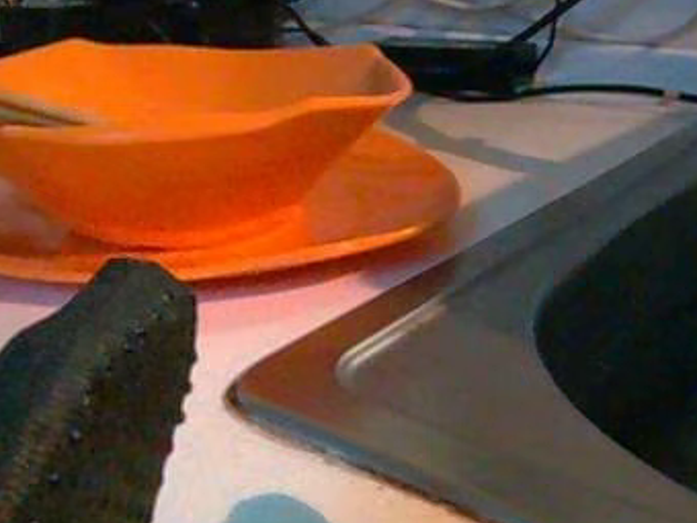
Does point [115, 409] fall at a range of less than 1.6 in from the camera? No
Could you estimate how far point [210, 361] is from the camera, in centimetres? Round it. 25 cm
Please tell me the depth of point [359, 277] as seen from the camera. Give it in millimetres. 296 mm
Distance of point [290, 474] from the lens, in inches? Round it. 8 in
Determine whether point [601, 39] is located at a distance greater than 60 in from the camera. No
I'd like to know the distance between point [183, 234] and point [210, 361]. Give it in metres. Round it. 0.06 m
